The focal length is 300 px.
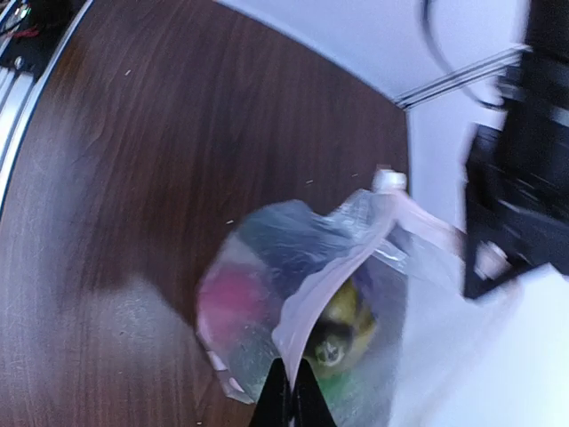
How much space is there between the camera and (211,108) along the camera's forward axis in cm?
39.6

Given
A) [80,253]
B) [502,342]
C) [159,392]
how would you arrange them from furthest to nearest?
[502,342]
[159,392]
[80,253]

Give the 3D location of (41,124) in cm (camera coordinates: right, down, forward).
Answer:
(-29.3, -10.3, 26.3)

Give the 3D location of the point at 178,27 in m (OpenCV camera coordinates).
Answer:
(-0.167, -0.279, 0.377)

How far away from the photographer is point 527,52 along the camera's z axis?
84 millimetres

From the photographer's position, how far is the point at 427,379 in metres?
0.523

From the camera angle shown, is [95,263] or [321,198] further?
[321,198]

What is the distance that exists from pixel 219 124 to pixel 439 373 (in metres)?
0.620

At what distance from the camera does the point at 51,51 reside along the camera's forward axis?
266 mm

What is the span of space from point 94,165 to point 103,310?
16.7cm

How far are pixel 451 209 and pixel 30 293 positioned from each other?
727 millimetres

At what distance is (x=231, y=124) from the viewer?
0.412 metres

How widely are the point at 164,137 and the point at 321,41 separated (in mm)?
404

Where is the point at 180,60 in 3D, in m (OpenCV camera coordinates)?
(-0.156, -0.216, 0.376)

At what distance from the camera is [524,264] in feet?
0.437

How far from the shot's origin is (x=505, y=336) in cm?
42.4

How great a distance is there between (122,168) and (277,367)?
32.1 centimetres

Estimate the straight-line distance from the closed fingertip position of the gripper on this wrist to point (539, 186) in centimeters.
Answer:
12.4

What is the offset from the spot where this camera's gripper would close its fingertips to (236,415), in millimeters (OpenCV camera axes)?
(-76, 233, 261)

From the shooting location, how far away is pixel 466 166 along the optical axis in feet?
0.485

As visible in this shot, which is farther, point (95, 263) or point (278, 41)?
point (278, 41)

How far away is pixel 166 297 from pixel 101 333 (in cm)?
9.2

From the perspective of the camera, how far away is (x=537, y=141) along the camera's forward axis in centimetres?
9.3

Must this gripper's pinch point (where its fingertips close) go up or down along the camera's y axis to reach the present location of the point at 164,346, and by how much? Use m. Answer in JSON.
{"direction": "down", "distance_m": 0.109}

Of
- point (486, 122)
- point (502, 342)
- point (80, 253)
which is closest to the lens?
point (80, 253)

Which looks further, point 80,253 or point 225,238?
point 225,238

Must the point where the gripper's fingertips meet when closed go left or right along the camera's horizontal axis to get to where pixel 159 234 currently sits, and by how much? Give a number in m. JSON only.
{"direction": "left", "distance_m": 0.156}
